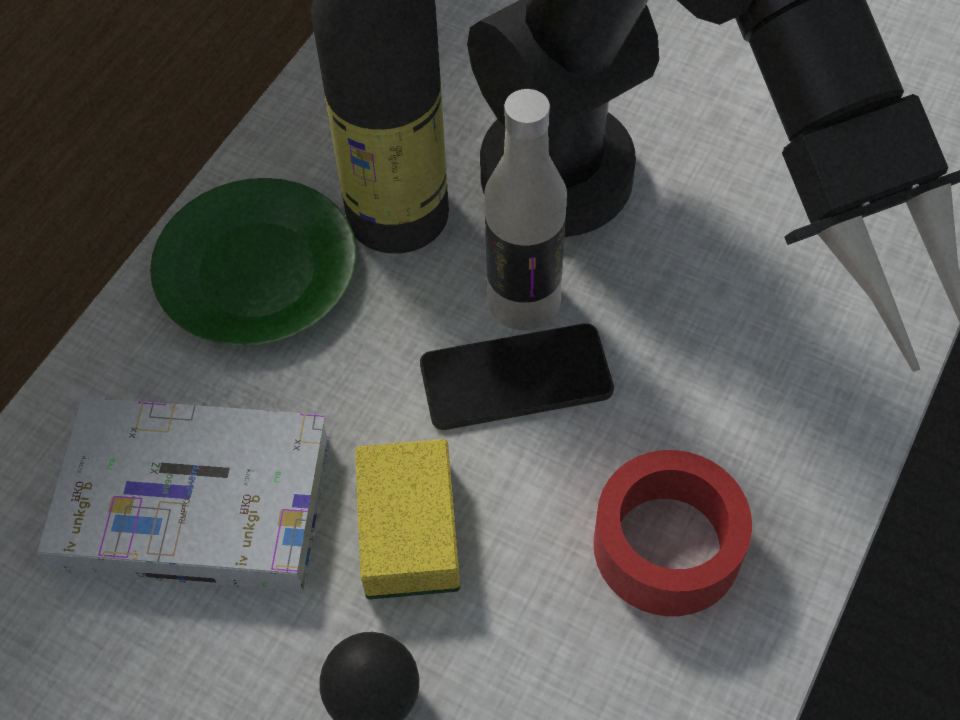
Before I do anything, I need to know how wide the plate at (253, 261) is. Roughly is fine. Reply in plain English. -> Best guess: 168 millimeters.
Tell me if the book at (187, 494) is wider than 100 millimeters. -> Yep.
What's farther from the viewpoint: the book at (187, 494) or the plate at (253, 261)? Reply in plain English. -> The farther one is the plate.
How wide is the roll of tape at (692, 490) where the fingers would close on it? Roughly is fine. Reply in plain English. -> Best guess: 105 millimeters.
What length does the phone at (515, 376) have? Roughly is fine. Reply in plain English. -> Approximately 143 millimeters.
Length of the book at (187, 494)? Roughly is fine. Reply in plain English. -> Roughly 190 millimeters at its longest.
